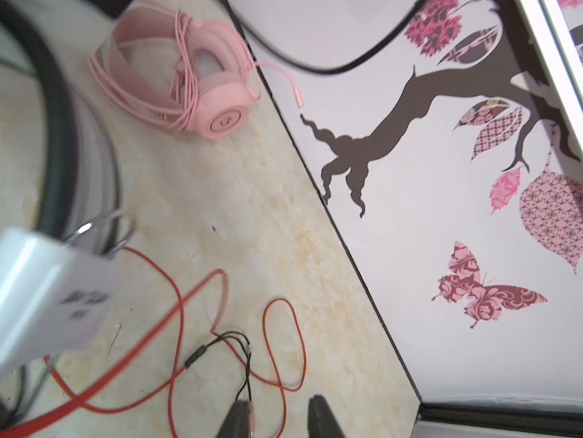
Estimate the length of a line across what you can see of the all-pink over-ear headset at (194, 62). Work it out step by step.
True size ≈ 18.3 cm
Opposite edges: (145, 121), (227, 24)
Apparent size = √((227 - 145)² + (121 - 24)²) = 127 px
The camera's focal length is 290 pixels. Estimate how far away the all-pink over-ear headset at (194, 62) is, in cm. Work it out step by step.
Depth = focal length · true size / apparent size = 290 · 18.3 / 127 = 41.8 cm
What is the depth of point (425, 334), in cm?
69.8
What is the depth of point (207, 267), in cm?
42.0
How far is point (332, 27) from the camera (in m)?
0.562
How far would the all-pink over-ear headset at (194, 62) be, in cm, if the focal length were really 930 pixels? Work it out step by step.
Depth = focal length · true size / apparent size = 930 · 18.3 / 127 = 134.0 cm
